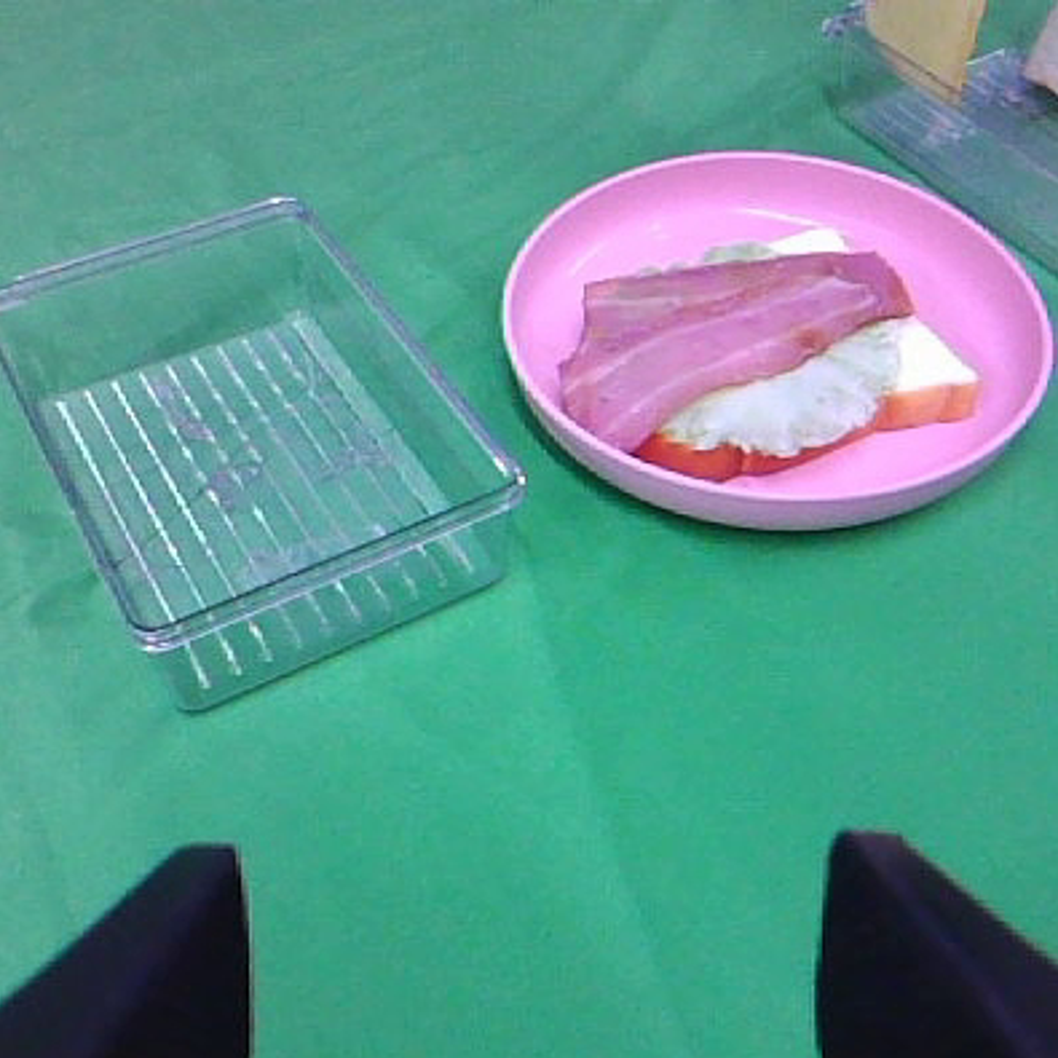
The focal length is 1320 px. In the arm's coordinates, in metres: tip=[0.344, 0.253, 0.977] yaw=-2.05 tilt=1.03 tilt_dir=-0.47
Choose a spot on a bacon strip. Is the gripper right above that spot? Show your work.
Bacon strip: at (689, 333)
Where the gripper would land: below the image
Error right in the image ≈ 0.063 m
Error up in the image ≈ 0.332 m
Image right, in the arm's axes = (cos(yaw), sin(yaw)) = (cos(-2.05), sin(-2.05)) = (-0.461, -0.887)
Image up, in the arm's axes = (-sin(yaw), cos(yaw)) = (0.887, -0.461)
Move = error right · image right + error up · image up = 0.063 · (-0.461, -0.887) + 0.332 · (0.887, -0.461) = (0.265, -0.209) m
New position = tip + move = (0.344, 0.253) + (0.265, -0.209) = (0.609, 0.044) m
Distance to move = √(0.265² + (-0.209)²) = 0.337 m
Lined up (within 0.02 m)? 0.337 ≥ 0.02, so no
